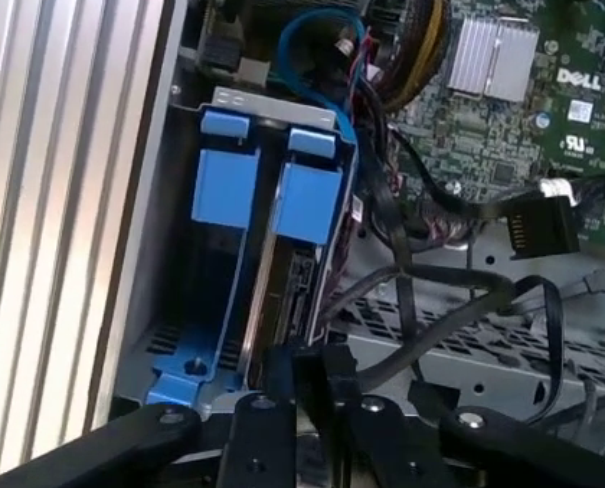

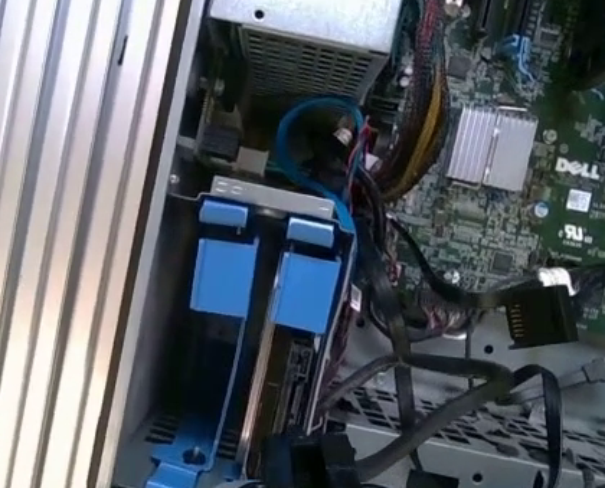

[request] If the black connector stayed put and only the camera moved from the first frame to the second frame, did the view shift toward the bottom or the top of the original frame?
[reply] the top
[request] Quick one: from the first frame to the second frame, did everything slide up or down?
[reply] down
